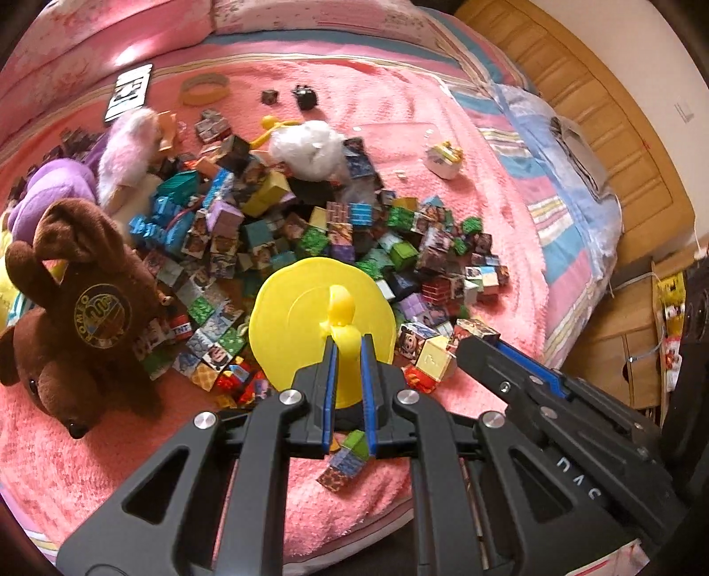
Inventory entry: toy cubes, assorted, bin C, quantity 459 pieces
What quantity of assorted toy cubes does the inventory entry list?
The entry lists 459 pieces.
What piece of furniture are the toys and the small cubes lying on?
A bed
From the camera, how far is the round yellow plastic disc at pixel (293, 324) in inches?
4.8
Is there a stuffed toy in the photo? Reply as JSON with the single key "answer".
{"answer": "yes"}
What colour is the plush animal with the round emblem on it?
The plush animal with the round emblem is brown.
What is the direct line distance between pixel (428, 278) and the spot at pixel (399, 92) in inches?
17.4
